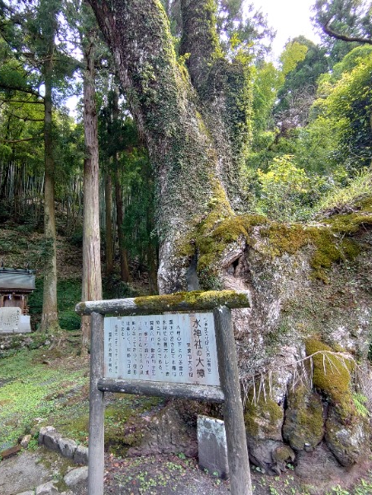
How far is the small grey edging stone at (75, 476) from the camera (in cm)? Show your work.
Endpoints: (64, 482), (88, 470)
Real span: about 21.3 cm
Span in pixels = sqrt((88 - 64)^2 + (482 - 470)^2) = 27 px
Focal length: about 290 px
Distance from the camera = focal length * real span / span in pixels = 290 * 21.3 / 27 = 228.8 cm
